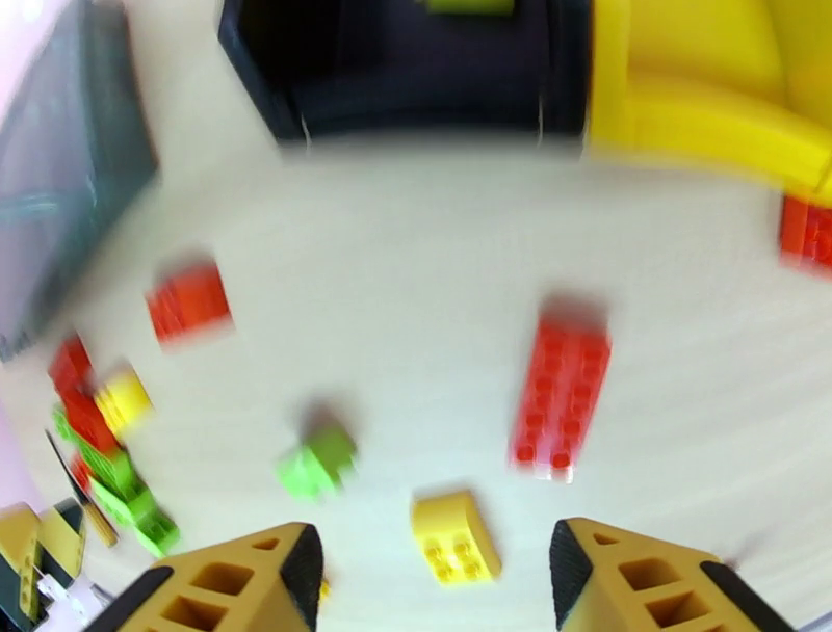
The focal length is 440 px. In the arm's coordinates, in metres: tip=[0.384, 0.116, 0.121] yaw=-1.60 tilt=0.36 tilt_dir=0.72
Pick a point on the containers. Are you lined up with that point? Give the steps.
Containers: pixel (416, 115)
Going straight down, the gripper lands at: (495, 383)
Offset right in the picture ≈ -0.025 m
Offset up in the picture ≈ 0.109 m
Picture right, in the arm's axes = (cos(yaw), sin(yaw)) = (cos(-1.60), sin(-1.60)) = (-0.029, -1.000)
Picture up, in the arm's axes = (-sin(yaw), cos(yaw)) = (1.000, -0.029)
Move = offset right × picture right + offset up × picture up = -0.025 × (-0.029, -1.000) + 0.109 × (1.000, -0.029) = (0.110, 0.022) m
Goal = tip + move = (0.384, 0.116) + (0.110, 0.022) = (0.494, 0.138) m
Distance to move = √(0.110² + 0.022²) = 0.112 m
Lined up (within 0.02 m)? 0.112 ≥ 0.02, so no
